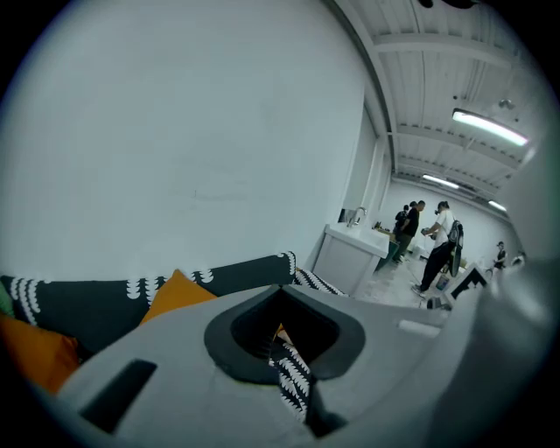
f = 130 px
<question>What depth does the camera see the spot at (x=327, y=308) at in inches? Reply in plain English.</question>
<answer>I'd estimate 2.7 inches.</answer>
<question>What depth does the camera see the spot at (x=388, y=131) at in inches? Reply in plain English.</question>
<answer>I'd estimate 70.6 inches.</answer>
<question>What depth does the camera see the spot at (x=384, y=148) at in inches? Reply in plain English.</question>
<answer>I'd estimate 78.9 inches.</answer>
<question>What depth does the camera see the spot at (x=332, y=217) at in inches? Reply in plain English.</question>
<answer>I'd estimate 44.1 inches.</answer>
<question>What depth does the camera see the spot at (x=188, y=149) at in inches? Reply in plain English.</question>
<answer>I'd estimate 12.5 inches.</answer>
